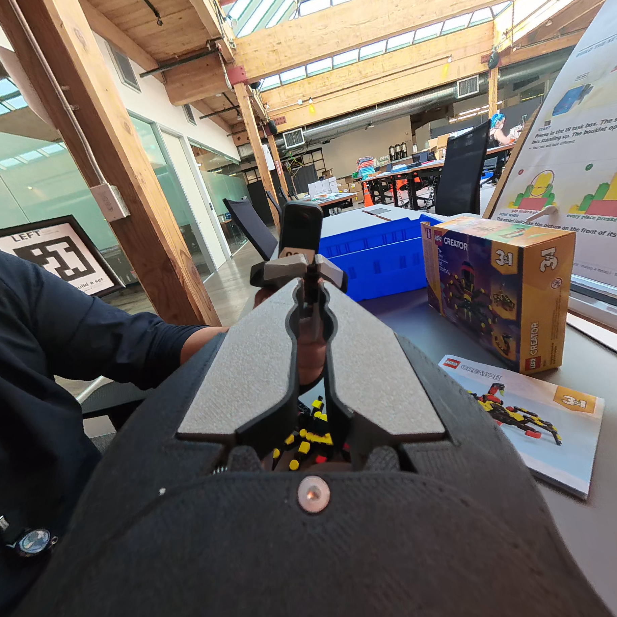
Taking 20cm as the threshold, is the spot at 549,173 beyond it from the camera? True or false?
true
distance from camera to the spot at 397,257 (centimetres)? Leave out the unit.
48.5
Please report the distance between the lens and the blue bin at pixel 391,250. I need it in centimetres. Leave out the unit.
47.8
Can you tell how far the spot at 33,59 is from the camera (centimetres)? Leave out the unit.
83.3
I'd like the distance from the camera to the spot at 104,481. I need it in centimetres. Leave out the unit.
5.6
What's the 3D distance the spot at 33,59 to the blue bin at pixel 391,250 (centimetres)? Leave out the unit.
122.8
